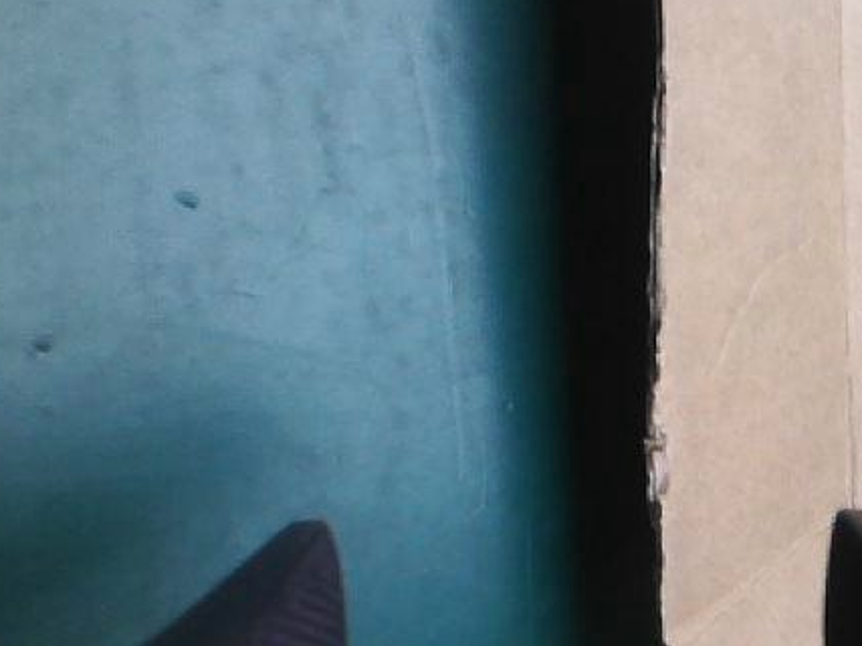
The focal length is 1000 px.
Question: How far are the gripper fingertips from the teal-green cover near (x=204, y=194) (inches)?
Answer: About 3.4 in.

